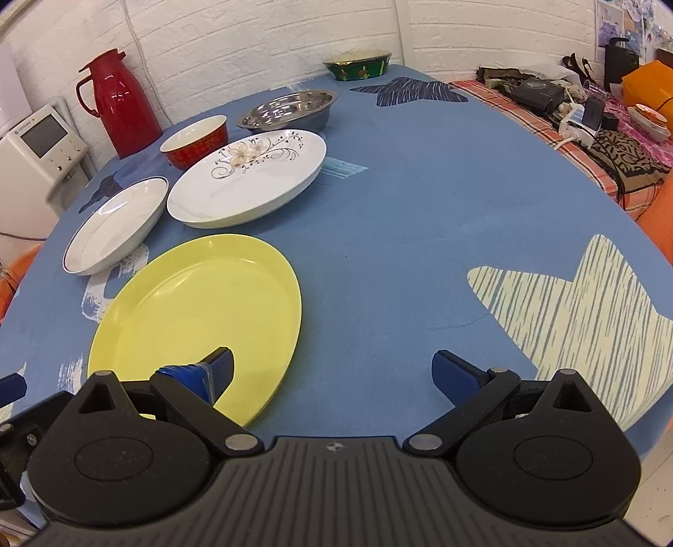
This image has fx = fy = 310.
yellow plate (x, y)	(x=198, y=316)
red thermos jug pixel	(x=120, y=101)
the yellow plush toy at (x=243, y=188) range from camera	No yellow plush toy in view.
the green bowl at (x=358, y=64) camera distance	57 centimeters.
